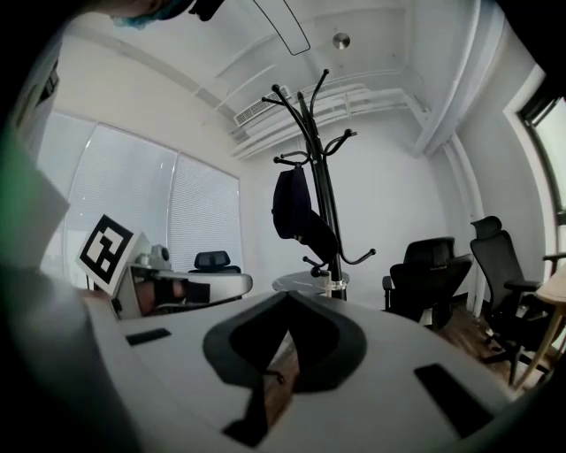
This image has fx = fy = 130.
Along the camera's viewing axis, pixel (349, 292) is 5 feet out.
Between pixel (253, 261) and pixel (212, 214), the more distant from the lens is pixel (253, 261).
The photo places pixel (251, 194) at a depth of 8 feet.
The camera is separated from pixel (358, 175) by 5 feet.
